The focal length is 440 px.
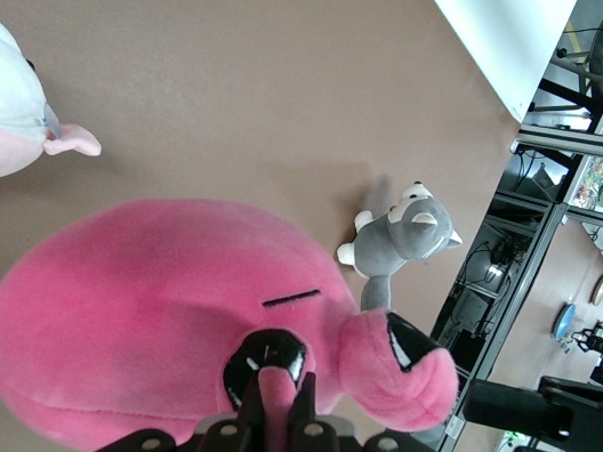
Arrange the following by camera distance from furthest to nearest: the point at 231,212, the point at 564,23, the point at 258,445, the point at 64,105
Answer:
the point at 564,23 → the point at 64,105 → the point at 231,212 → the point at 258,445

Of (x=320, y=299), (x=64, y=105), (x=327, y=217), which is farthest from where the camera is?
(x=327, y=217)

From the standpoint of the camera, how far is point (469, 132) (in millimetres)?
998

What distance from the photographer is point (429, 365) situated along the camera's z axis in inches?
6.97

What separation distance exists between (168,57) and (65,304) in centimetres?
40.3

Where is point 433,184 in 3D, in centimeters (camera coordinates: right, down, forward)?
(28.7, -9.0, 96.1)

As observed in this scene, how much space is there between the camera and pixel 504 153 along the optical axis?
1.15 metres

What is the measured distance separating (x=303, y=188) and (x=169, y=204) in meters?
0.50

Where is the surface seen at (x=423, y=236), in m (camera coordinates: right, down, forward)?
(0.203, 0.019, 0.734)

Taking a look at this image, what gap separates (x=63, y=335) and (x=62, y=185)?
35.2 centimetres

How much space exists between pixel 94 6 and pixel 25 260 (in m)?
0.36

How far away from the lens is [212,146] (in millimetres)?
582

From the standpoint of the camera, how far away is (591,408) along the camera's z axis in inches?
9.28

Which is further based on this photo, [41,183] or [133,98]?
[133,98]

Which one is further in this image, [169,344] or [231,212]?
[231,212]

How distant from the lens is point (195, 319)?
0.593 ft

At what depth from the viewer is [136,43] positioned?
484 millimetres

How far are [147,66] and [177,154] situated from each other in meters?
0.10

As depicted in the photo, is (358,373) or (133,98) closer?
(358,373)

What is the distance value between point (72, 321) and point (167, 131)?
0.40 meters

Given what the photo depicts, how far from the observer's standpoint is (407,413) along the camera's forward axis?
0.18 meters

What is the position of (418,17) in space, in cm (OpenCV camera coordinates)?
(20.1, -35.6, 76.7)

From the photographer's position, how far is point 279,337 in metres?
0.16
